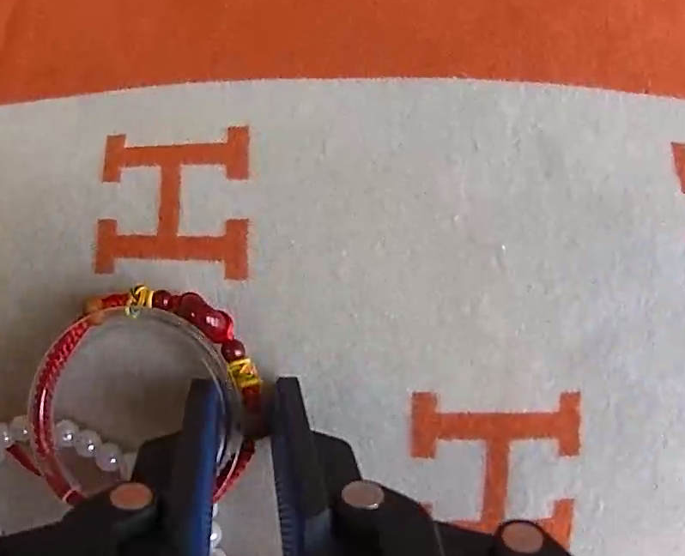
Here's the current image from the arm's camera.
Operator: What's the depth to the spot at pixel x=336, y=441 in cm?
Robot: roughly 10.1cm
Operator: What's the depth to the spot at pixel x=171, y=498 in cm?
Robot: roughly 7.7cm
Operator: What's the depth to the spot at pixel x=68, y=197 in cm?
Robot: roughly 14.2cm
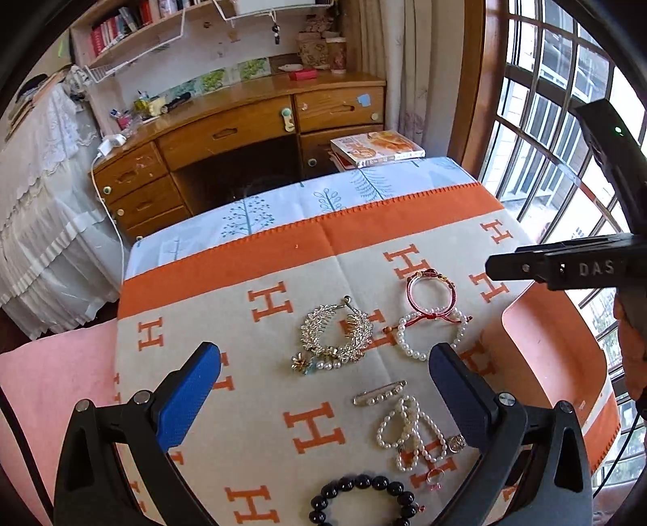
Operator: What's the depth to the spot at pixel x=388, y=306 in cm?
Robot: roughly 25.8cm
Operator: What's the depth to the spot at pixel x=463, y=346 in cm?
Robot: roughly 22.2cm
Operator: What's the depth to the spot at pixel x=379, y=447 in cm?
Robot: roughly 17.8cm
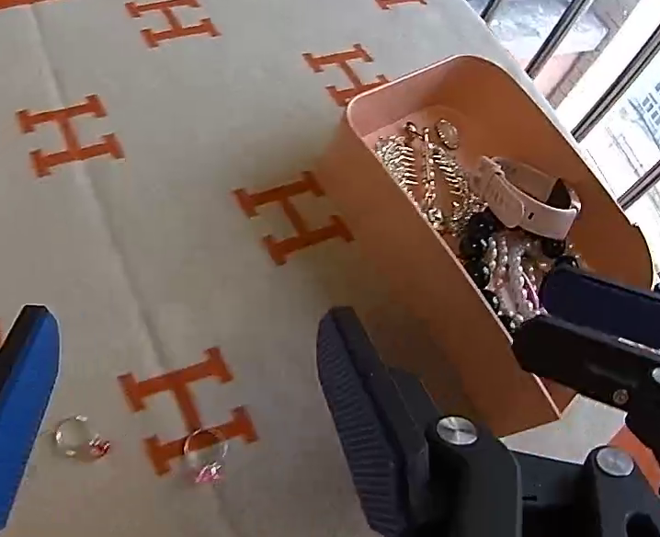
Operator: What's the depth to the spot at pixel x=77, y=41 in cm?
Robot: roughly 28.2cm
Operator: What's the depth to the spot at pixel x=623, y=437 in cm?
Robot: roughly 29.6cm
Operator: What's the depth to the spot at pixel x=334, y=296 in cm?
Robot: roughly 27.1cm
